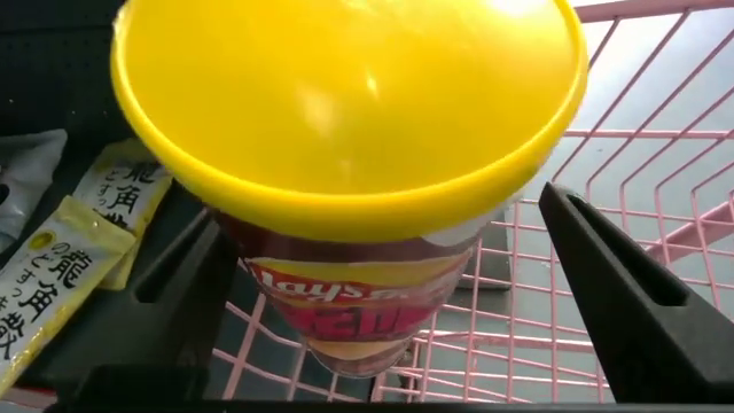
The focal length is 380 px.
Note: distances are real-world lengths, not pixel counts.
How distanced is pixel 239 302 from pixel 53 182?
0.338 m

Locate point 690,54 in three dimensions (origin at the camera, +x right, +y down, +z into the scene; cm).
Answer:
(93.2, -44.4, 108.1)

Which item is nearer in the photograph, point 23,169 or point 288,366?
point 288,366

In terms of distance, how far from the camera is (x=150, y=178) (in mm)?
434

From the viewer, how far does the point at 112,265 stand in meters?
0.381

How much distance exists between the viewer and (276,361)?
32.7 centimetres

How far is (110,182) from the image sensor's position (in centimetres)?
44.3

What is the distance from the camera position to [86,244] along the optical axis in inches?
15.85

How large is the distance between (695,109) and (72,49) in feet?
4.375

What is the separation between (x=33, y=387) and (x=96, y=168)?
0.801 feet

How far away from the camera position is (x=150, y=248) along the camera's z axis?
1.336 feet

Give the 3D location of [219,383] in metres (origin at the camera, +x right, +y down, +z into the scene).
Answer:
(-0.124, 0.148, 0.322)

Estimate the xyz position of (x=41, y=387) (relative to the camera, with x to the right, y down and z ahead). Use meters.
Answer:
(-0.295, 0.162, 0.347)

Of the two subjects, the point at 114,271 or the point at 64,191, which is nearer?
the point at 114,271

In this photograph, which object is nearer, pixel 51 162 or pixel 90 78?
pixel 90 78

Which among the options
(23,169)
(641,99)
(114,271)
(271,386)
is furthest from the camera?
(641,99)

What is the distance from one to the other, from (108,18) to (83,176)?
21.7 cm

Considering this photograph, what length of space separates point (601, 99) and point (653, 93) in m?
0.131

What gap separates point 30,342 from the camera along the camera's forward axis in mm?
348

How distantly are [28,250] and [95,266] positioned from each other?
94 millimetres

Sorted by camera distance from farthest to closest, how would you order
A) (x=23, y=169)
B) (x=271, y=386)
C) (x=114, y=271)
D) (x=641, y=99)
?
(x=641, y=99) → (x=23, y=169) → (x=114, y=271) → (x=271, y=386)

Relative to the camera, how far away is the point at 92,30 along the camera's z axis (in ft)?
1.140

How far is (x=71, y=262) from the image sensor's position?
15.24 inches
